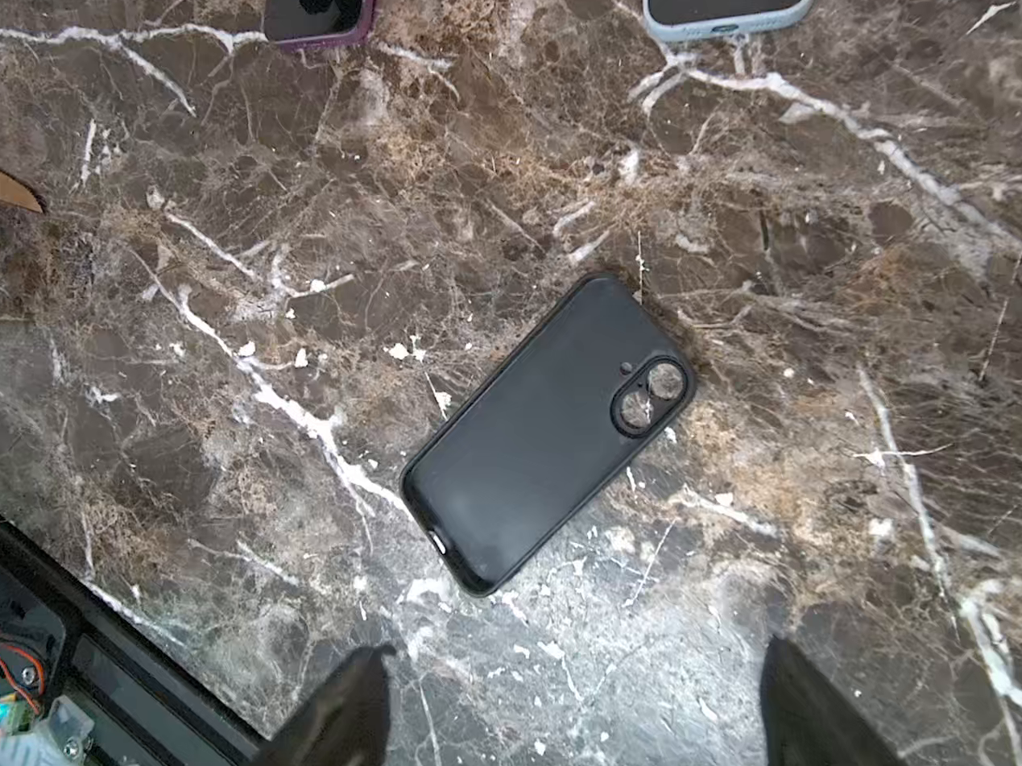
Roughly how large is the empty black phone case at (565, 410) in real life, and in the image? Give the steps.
Physical span ≈ 15.1 cm
Edges: (432, 545), (655, 321)
Span in pixels = sqrt((655 - 432)^2 + (545 - 321)^2) = 316 px
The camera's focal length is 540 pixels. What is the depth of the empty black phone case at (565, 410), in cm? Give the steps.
Distance = focal length * physical span / span in pixels = 540 * 15.1 / 316 = 25.8 cm
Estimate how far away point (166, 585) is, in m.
0.326
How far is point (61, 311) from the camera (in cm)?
36.1
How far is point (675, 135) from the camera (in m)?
0.249
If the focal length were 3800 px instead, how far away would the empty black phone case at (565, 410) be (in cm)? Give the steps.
Distance = focal length * physical span / span in pixels = 3800 * 15.1 / 316 = 181.6 cm
